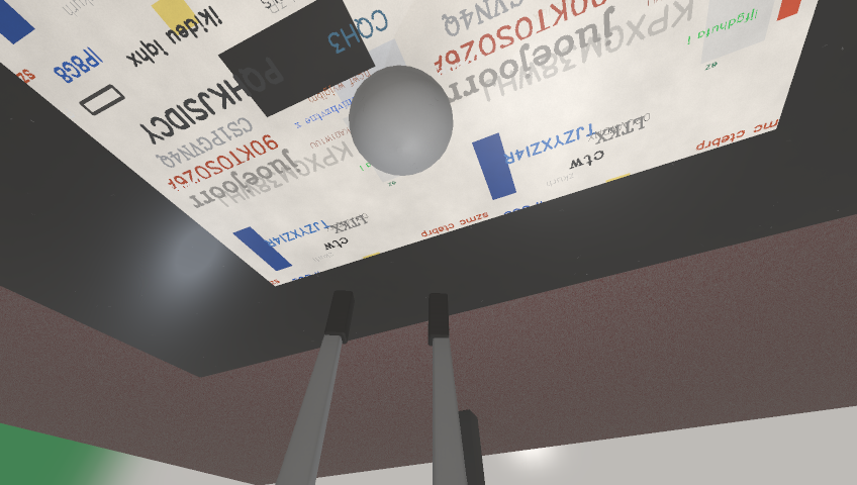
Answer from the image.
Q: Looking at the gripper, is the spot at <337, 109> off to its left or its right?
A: left
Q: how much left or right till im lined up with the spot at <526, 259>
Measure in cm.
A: 12 centimeters right
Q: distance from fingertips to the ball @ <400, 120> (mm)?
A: 111 millimeters
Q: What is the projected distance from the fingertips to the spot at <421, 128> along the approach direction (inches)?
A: 4 inches
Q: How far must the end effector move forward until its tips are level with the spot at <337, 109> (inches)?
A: 7 inches
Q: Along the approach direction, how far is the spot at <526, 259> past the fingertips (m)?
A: 0.18 meters
